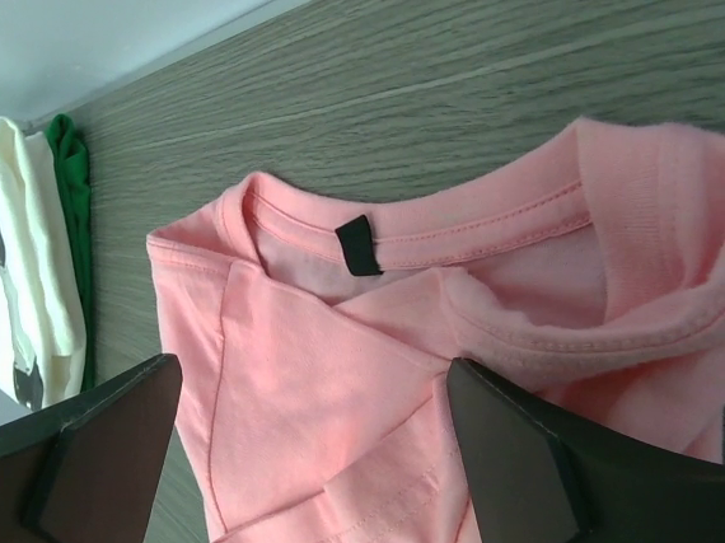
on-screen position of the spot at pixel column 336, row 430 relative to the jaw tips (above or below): below
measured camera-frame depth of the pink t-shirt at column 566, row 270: 12.3 cm
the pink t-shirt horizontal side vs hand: right
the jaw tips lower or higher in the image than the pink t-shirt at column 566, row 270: lower
